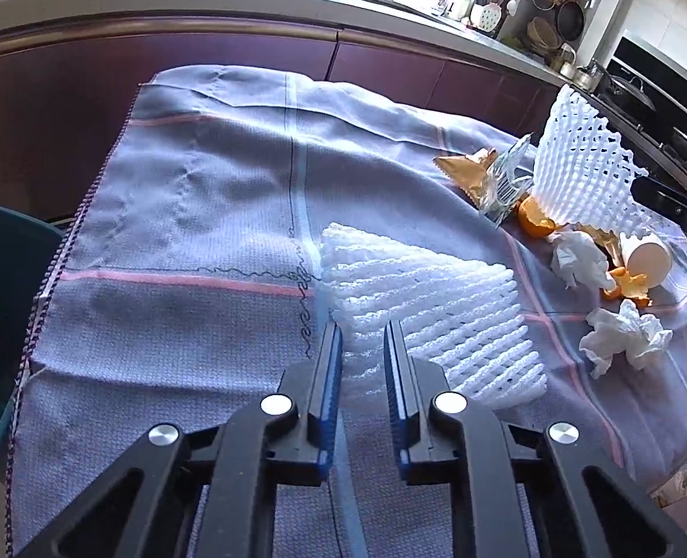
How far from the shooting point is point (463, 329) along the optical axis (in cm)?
15.2

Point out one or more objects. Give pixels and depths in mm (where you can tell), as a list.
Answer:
- flat white foam net sleeve (429, 320)
- grey-blue checked cloth (188, 187): 201 mm

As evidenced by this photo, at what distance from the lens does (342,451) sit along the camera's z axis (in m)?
0.14

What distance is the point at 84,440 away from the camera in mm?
102

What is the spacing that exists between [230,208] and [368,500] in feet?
0.55

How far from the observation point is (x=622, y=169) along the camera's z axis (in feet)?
0.60

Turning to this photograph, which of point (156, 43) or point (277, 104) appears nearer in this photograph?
point (277, 104)

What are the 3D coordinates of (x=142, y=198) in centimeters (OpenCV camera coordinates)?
(-11.5, -4.2, 18.5)

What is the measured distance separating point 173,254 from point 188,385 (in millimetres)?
67

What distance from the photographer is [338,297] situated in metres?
0.13

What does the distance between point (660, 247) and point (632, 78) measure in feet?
6.08

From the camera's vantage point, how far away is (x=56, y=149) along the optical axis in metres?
0.40

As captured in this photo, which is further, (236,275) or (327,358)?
(236,275)

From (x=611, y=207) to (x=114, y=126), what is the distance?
60.4 centimetres

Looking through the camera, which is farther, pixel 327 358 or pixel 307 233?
pixel 307 233

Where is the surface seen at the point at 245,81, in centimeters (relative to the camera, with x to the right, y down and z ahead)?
(-9.6, -18.6, 31.1)

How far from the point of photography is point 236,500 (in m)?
0.05

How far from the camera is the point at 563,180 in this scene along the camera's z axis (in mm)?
218
